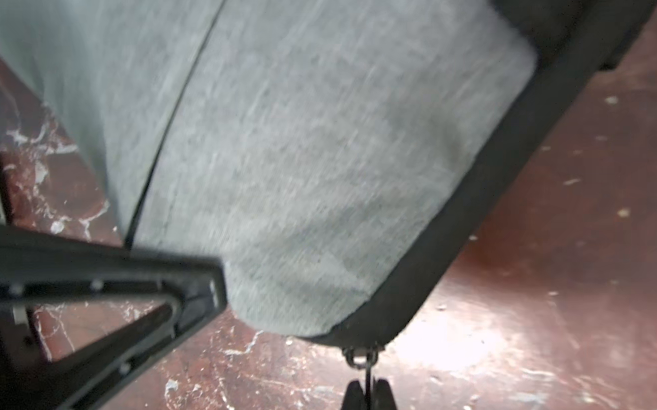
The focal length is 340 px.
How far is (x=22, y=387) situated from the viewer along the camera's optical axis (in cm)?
11.4

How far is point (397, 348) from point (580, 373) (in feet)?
0.223

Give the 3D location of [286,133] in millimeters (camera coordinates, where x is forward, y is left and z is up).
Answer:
(84, 10, 16)

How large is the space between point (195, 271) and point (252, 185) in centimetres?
4.0

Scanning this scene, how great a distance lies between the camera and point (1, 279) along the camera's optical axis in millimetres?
97

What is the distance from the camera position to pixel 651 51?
0.089 metres

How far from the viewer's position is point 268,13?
3.14 inches

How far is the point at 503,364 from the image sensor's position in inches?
4.83

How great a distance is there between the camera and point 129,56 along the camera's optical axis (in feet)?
0.324

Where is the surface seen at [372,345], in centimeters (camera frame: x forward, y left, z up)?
(11.0, -1.5, -4.3)

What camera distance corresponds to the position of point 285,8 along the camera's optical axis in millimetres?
78

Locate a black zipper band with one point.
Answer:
[466,231]

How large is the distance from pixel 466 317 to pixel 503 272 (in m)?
0.022

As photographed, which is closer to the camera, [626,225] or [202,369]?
[626,225]

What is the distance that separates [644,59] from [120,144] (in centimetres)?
15.7

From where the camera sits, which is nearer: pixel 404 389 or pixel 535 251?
pixel 535 251

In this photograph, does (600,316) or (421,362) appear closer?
(600,316)

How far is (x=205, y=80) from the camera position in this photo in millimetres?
89
